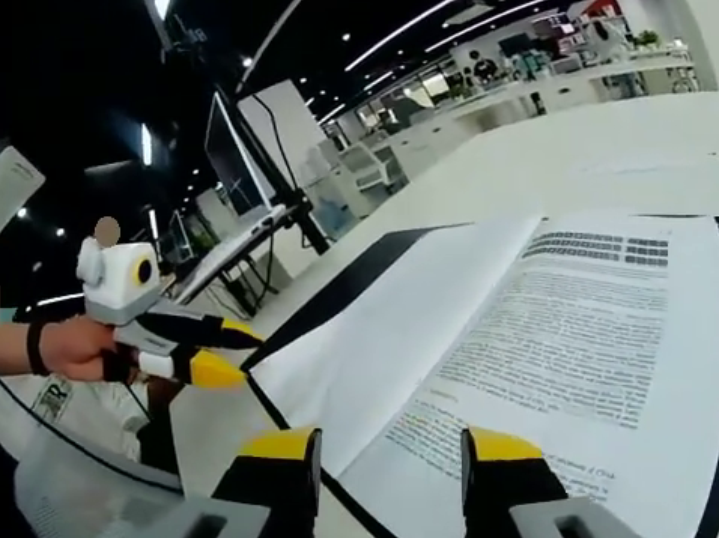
Along the viewing direction, how far away is the surface at (623,139), in cm?
36.2 cm

What is the direct line distance between the surface at (470,205) and the surface at (623,139), in cm?
31.2 cm

Pick the farther one: the surface at (470,205) or the surface at (230,248).
The surface at (230,248)

Could you tell me how far apart the surface at (548,232) and the surface at (381,266) really are, in cm?
22.6 cm

